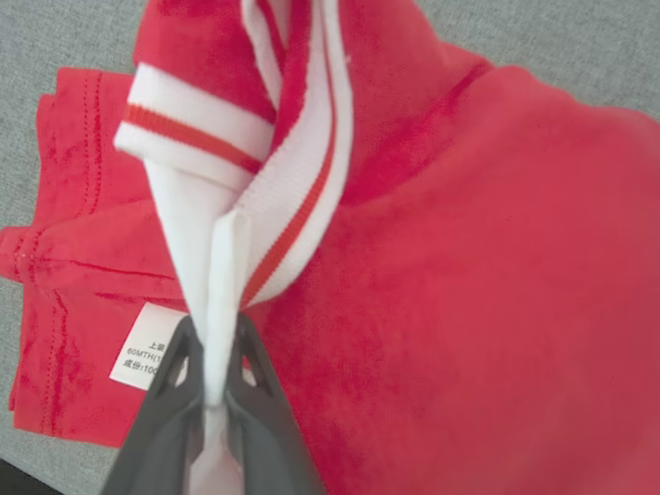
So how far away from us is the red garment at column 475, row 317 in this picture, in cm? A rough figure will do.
18 centimeters
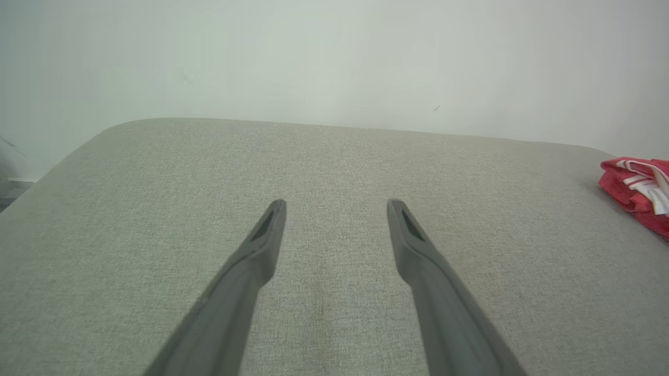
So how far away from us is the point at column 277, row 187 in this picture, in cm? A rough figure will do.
28 centimeters
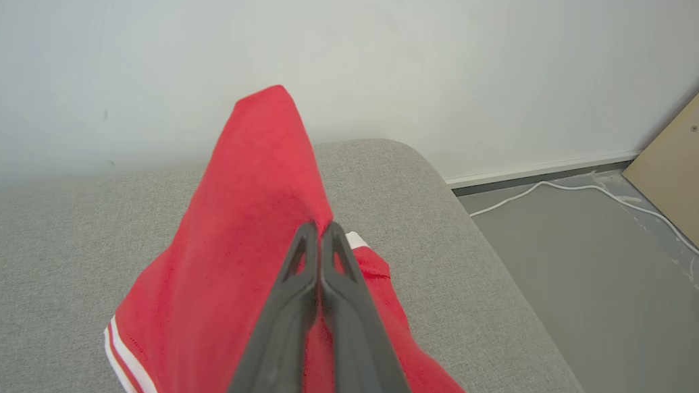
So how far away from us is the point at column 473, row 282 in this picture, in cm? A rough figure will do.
33 centimeters
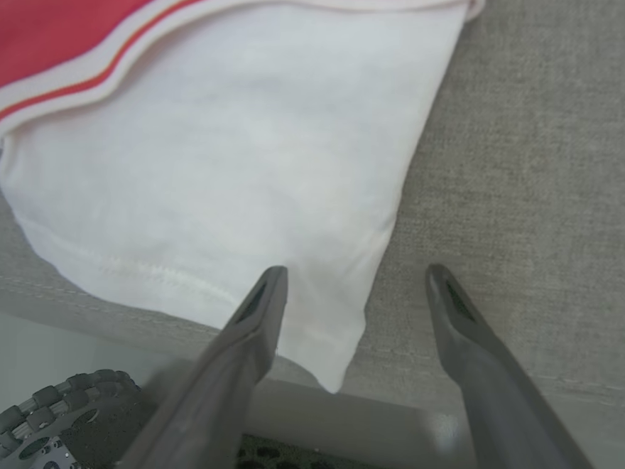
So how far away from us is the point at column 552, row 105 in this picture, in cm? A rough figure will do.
8 centimeters
